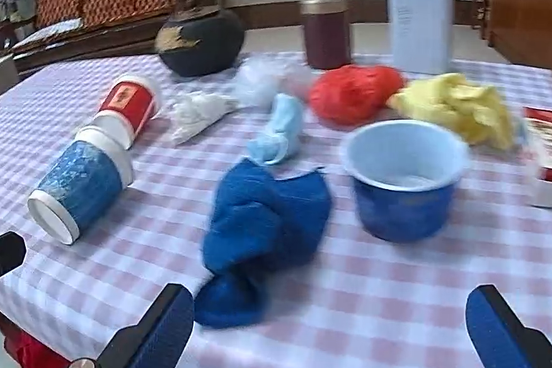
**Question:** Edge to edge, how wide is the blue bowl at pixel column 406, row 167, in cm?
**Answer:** 6.3 centimetres

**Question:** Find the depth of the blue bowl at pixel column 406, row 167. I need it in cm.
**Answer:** 28.3 centimetres

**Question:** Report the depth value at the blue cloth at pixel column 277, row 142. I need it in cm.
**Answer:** 32.3 centimetres

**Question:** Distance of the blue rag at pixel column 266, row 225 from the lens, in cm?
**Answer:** 20.6 centimetres

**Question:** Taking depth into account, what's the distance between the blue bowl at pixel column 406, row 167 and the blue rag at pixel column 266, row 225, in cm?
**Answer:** 12.4 centimetres

